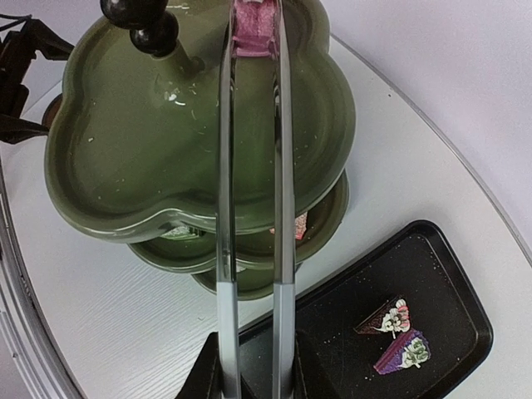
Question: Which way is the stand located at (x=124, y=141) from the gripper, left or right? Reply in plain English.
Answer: With respect to the fingers, the stand located at (x=124, y=141) is located on the left.

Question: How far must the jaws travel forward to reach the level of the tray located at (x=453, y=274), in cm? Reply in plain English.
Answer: To be level with the tray located at (x=453, y=274), the gripper must still advance 18.5 cm.

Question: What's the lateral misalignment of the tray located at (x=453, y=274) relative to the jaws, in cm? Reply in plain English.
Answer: Measured left/right from the fingertips, the tray located at (x=453, y=274) sits 27.5 cm to the right.

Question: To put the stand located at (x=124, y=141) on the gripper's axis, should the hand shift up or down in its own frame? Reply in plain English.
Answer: In the gripper's own frame, the vertical direction toward the stand located at (x=124, y=141) is up.

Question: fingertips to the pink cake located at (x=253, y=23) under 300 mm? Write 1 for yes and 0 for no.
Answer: 1

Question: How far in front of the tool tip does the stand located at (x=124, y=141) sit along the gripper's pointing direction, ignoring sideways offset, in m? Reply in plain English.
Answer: In the pointing direction, the distance still to close between the jaws and the stand located at (x=124, y=141) is 0.091 m.

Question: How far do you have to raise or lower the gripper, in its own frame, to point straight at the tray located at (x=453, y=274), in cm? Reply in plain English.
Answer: The gripper's vertical error to the tray located at (x=453, y=274), expressed in its own frame, is 15.3 cm down.

